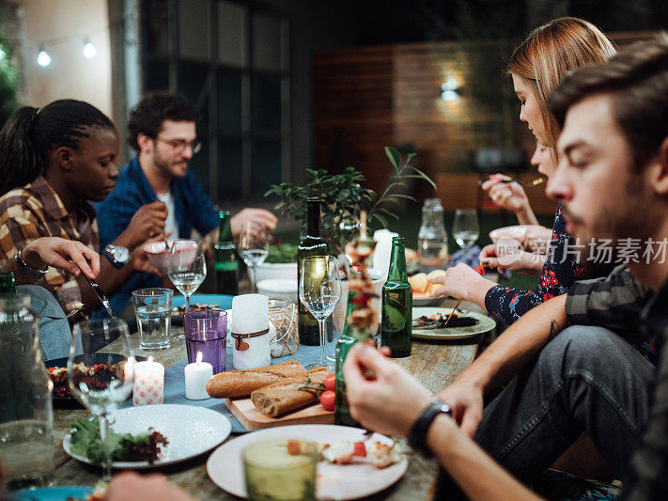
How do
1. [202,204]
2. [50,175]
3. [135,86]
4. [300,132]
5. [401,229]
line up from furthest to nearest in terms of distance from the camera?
[300,132]
[401,229]
[135,86]
[202,204]
[50,175]

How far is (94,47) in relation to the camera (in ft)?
18.4

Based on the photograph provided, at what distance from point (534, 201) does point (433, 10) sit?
4835mm

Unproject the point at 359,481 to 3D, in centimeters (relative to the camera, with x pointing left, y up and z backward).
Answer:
(-4, -35, -95)

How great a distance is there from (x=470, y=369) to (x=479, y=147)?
31.7 ft

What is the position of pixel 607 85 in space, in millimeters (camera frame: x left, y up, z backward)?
(-393, 238, -908)

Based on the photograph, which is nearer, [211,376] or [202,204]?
[211,376]

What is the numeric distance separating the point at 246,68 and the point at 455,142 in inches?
147

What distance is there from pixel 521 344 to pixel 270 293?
939 millimetres

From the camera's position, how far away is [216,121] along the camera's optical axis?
28.7 feet

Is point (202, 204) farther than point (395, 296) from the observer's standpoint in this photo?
Yes

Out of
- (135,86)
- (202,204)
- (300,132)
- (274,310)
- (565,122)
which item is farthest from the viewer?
(300,132)

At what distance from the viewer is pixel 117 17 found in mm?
5792

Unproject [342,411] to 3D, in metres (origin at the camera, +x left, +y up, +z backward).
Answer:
(-0.02, -0.30, -1.18)

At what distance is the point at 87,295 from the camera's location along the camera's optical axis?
2235 mm

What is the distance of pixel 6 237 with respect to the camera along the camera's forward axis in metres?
2.13

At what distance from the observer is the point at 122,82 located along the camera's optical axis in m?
6.03

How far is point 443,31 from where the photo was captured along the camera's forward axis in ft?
39.5

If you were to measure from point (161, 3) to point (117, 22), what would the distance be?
1422mm

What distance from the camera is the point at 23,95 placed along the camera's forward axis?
5108mm

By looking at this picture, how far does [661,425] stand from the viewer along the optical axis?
72 cm

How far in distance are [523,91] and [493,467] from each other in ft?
3.83
